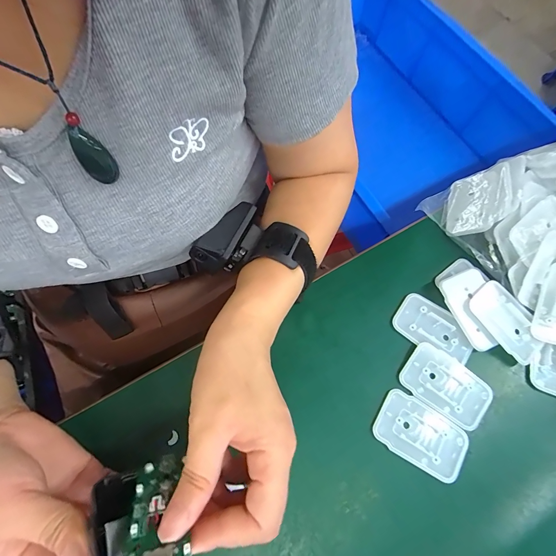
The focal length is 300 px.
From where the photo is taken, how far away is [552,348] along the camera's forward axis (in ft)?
0.838

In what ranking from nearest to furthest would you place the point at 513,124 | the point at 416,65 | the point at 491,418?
the point at 491,418
the point at 513,124
the point at 416,65

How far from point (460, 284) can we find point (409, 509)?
186mm

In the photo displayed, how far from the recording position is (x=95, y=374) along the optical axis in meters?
0.359

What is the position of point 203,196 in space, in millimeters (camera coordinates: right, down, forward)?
(-51, -56, 209)

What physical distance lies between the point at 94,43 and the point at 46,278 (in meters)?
0.153

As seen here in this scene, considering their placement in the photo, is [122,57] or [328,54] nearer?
[122,57]

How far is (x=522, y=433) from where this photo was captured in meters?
0.242

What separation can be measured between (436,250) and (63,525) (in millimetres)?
353

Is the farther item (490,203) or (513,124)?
(513,124)

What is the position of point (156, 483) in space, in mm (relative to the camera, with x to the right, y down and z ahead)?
(-71, 120, 178)

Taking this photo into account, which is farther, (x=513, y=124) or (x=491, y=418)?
(x=513, y=124)

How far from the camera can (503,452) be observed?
0.236 meters

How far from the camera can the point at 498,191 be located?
11.12 inches

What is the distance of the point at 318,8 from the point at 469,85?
0.579 m

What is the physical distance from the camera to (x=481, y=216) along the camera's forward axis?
28.7cm

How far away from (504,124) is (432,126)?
15.7 cm

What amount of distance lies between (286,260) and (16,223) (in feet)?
0.548

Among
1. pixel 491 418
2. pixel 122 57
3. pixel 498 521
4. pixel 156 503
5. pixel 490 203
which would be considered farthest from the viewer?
pixel 490 203

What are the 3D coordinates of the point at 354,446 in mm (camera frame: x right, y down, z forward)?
(60, 133, 240)

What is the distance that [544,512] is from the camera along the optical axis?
0.221 m

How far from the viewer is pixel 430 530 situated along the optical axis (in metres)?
0.221

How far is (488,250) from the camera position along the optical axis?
0.280m
